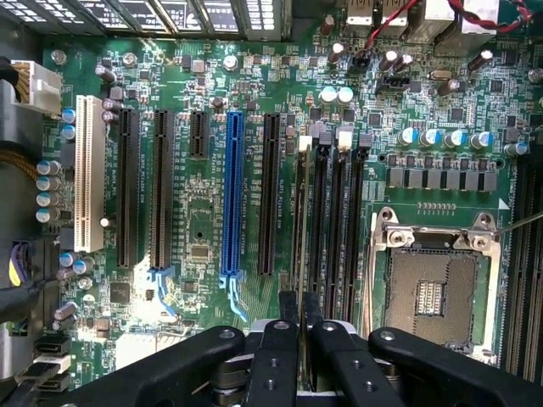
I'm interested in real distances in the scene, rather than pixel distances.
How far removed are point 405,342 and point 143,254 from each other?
0.150m

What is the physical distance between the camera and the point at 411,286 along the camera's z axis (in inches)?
7.48

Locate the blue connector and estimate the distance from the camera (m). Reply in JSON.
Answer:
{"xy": [232, 196], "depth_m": 0.186}

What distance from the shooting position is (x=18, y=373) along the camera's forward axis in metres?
0.195

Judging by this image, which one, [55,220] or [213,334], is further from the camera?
[55,220]

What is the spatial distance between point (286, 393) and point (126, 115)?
16.6cm

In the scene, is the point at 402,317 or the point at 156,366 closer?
the point at 156,366

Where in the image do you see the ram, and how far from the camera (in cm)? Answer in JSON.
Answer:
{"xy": [299, 237], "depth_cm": 18.9}

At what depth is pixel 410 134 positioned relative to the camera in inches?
7.05

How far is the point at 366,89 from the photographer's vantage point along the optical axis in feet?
0.608

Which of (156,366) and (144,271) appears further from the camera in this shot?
(144,271)

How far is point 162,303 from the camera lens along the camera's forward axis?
0.589 feet

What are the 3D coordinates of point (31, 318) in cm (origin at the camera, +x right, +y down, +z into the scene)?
(-12.8, 5.9, 17.6)

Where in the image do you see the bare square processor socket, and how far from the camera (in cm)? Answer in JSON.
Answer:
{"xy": [433, 279], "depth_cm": 18.9}

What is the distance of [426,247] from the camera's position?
189 mm

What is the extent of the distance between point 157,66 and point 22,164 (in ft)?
0.302

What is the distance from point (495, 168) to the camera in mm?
186

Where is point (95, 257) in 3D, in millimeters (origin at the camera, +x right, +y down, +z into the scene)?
(-104, 29, 196)

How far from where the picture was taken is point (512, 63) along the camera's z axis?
0.182m

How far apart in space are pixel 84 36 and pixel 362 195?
18.2cm
